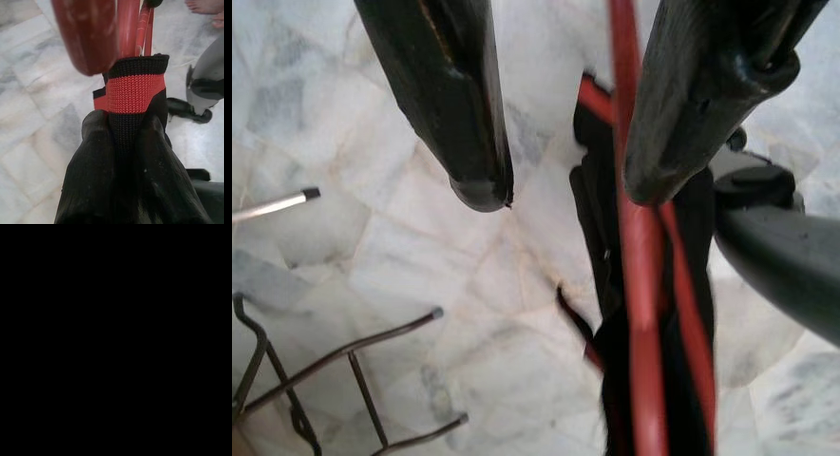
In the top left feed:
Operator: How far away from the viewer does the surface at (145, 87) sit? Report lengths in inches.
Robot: 2.6in
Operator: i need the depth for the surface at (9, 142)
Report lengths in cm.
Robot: 79.9cm
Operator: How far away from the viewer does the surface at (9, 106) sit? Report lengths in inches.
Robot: 33.1in
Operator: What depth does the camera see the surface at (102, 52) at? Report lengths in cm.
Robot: 7.2cm
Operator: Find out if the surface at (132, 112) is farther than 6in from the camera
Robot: no
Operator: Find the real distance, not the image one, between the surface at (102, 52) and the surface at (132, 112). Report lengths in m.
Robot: 0.026m
